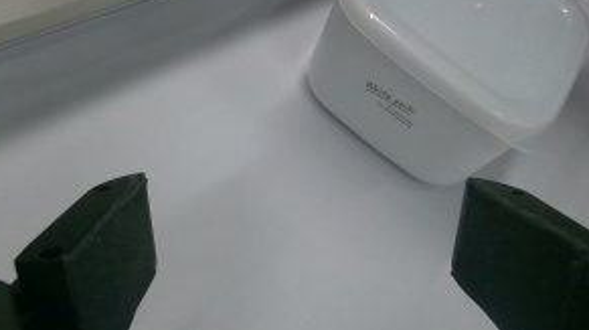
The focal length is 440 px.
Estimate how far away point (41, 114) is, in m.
0.19
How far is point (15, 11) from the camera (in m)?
0.19
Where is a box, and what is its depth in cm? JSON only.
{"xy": [442, 75], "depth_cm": 17.7}
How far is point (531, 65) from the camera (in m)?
0.20
